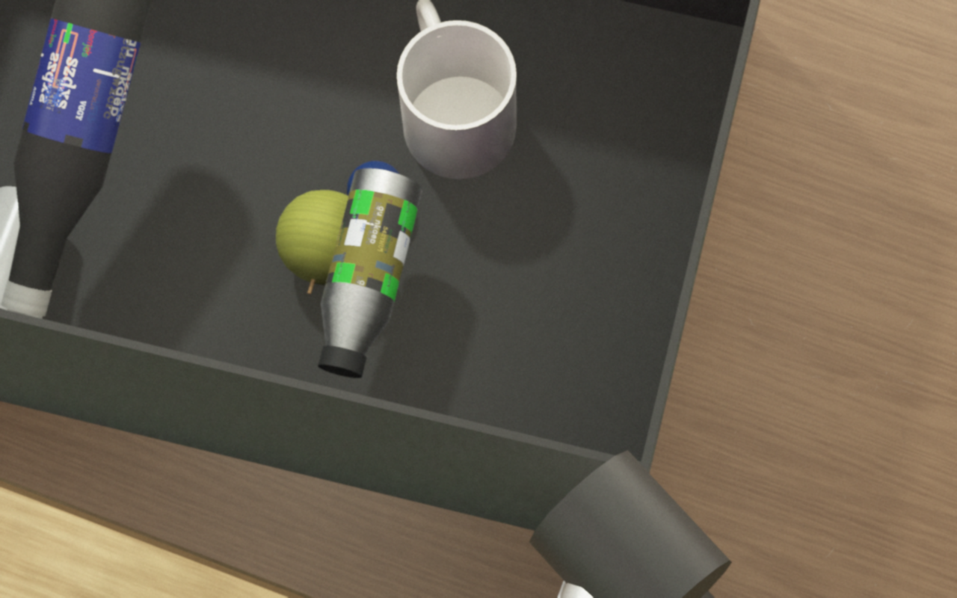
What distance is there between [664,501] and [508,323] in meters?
0.455

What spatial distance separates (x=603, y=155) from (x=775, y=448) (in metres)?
0.241

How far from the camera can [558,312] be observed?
5.248ft

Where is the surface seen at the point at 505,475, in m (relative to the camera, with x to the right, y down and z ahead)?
(0.016, 0.109, 1.430)

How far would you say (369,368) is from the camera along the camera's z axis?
158.9 cm

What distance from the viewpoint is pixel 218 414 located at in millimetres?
1468

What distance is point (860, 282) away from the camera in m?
1.606

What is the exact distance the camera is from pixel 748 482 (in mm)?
1562

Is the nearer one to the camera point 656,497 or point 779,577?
point 656,497

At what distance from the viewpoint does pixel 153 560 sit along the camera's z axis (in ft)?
8.185

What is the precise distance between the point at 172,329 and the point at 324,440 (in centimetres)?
19.2

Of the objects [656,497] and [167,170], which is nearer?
[656,497]

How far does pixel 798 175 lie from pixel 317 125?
342mm

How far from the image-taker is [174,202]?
5.351 feet

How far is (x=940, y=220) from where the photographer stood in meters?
1.620

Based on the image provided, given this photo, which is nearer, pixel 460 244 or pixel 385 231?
pixel 385 231

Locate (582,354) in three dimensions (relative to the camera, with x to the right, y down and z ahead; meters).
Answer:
(0.071, 0.038, 1.590)

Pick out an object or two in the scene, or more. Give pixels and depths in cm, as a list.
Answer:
- bottle [366, 267]: 151.0 cm
